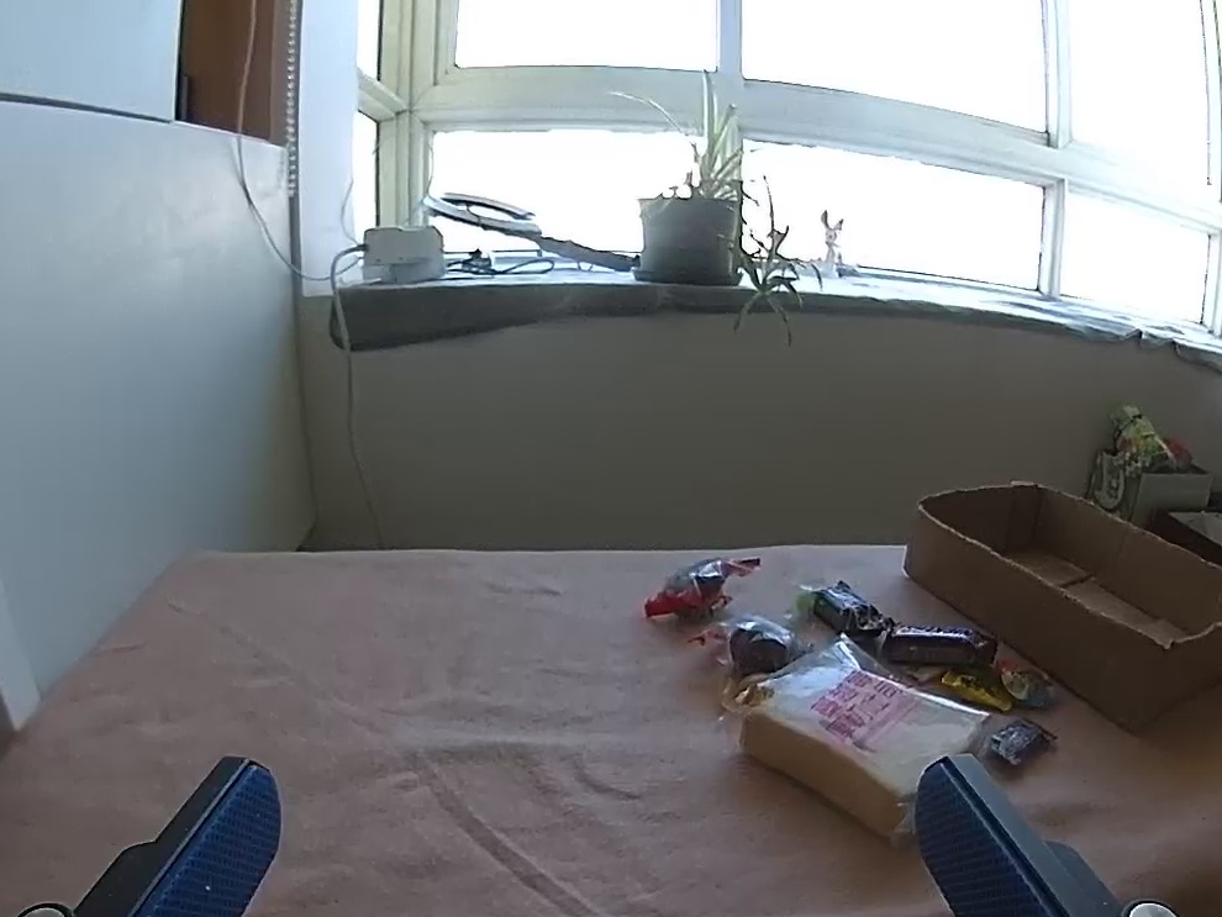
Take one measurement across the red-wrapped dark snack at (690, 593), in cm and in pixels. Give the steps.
Real size ≈ 9.0 cm
Edge pixels: (646, 614), (759, 562)
Apparent size = √((759 - 646)² + (614 - 562)²) = 124 px
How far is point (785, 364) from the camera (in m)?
0.96
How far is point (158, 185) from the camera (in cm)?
52.4
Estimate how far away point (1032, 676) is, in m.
0.41
